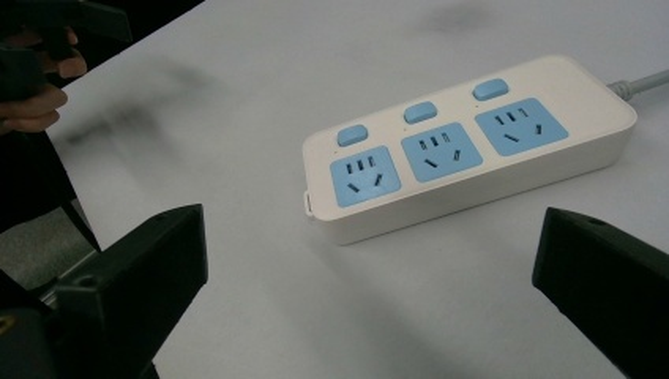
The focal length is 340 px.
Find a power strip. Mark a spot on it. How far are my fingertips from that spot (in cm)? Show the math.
Where the fingertips would meet: at (361, 209), depth ≈ 11.2 cm
Power strip: at (475, 146), depth ≈ 17.6 cm
Ahead = object depth − fingertip depth = 17.6 − 11.2 = 6.4 cm
Right of the fingertips ≈ 6.4 cm
Down from the fingertips ≈ -2.9 cm
Distance = √(ahead² + right² + down²) = √(6.4² + 6.4² + (-2.9)²) = 9.5 cm
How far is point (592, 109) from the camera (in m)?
0.167
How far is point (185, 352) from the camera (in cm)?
18.8
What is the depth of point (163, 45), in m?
0.481
